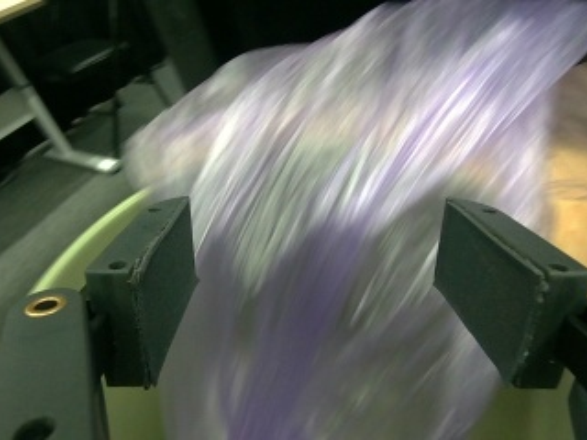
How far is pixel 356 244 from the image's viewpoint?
0.147 m

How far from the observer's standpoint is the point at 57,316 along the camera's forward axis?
64 millimetres

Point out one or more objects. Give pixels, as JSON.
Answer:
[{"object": "blurred bag", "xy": [354, 184]}]

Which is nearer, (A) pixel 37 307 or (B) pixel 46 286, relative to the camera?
(A) pixel 37 307

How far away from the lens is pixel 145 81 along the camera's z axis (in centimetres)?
236.2

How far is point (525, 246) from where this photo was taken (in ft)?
0.260

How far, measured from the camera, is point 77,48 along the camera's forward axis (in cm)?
179.6

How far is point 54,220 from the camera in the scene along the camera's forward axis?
5.270 feet

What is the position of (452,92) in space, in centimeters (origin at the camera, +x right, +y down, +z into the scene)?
(6.3, -5.1, 16.0)

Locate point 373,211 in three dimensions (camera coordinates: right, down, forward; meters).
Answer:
(0.029, -0.003, 0.147)

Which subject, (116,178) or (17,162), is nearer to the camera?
(116,178)

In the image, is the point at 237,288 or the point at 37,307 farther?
the point at 237,288

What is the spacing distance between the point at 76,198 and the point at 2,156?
1.789ft

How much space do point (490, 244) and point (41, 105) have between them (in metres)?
2.129

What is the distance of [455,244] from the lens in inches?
3.94

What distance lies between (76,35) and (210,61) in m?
1.042

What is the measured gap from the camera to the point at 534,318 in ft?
0.240

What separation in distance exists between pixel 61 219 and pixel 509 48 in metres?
1.781
